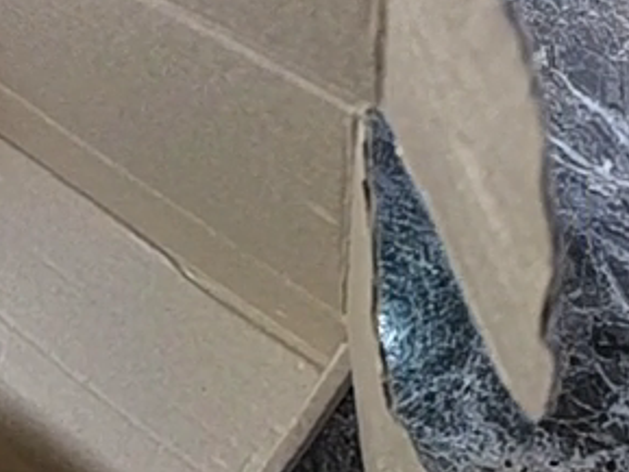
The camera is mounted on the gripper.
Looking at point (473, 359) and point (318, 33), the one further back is point (473, 359).
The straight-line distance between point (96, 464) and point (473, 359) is 0.119 m.
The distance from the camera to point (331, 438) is 0.211 m.
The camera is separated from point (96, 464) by 0.218 m.
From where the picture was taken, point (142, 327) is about 0.230 m away.
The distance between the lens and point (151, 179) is 0.180 m.
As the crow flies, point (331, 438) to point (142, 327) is 0.069 m.
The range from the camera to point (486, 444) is 0.197 m.
